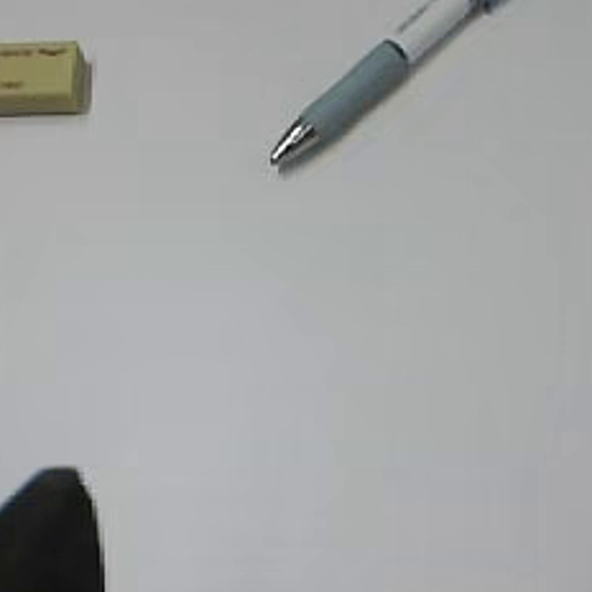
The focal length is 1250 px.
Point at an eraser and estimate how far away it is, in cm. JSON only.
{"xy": [21, 77], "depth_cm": 38.7}
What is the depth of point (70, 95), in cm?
38.6
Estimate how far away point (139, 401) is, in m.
0.348
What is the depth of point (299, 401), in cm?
34.5
